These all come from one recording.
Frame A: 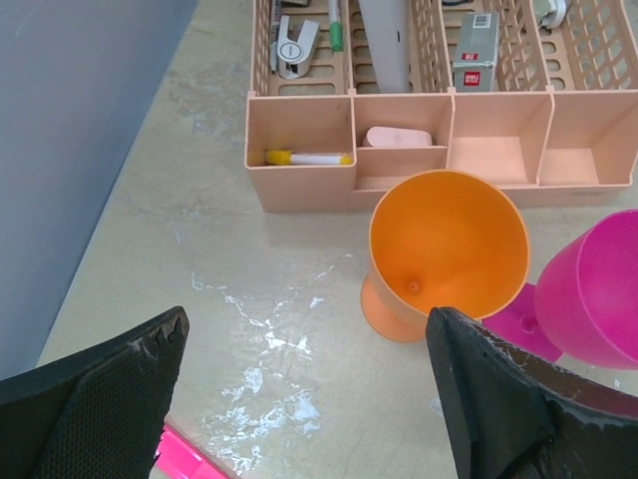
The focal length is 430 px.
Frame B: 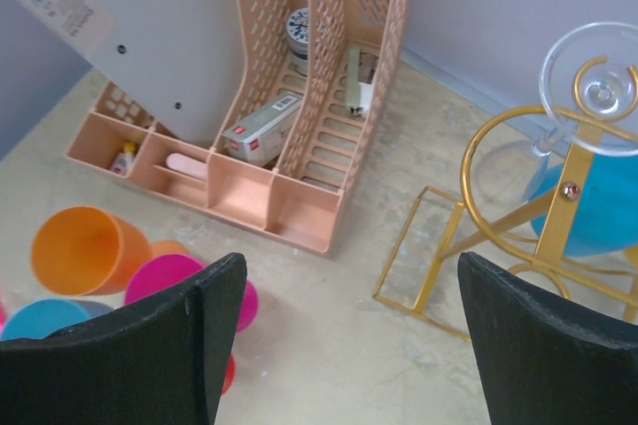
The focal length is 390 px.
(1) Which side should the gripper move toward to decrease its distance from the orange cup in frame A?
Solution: Right.
